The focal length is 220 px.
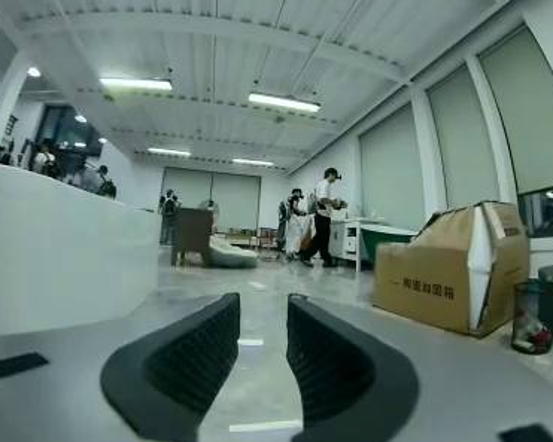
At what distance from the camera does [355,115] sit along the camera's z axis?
393.0 cm

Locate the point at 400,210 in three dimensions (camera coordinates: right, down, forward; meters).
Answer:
(1.944, -0.120, 3.332)

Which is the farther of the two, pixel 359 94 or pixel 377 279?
pixel 359 94

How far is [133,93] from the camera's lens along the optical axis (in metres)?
3.313

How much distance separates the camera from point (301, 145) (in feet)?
18.231

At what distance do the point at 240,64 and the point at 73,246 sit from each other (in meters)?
3.287

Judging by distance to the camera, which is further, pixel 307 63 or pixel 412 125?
pixel 412 125

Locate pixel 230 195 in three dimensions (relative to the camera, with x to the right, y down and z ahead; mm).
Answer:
(-1196, -640, 5725)

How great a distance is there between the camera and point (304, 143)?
18.111ft

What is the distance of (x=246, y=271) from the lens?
2.927 metres

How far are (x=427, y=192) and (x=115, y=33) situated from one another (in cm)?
474.4

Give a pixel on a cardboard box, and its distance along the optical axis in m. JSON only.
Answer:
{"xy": [452, 265], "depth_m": 0.994}

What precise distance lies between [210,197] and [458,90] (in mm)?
5477

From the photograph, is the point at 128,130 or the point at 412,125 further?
the point at 128,130

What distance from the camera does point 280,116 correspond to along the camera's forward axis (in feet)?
12.726

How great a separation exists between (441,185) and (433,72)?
159.7cm

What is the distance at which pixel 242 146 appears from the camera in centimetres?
549.5

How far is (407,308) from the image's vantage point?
1.291 m
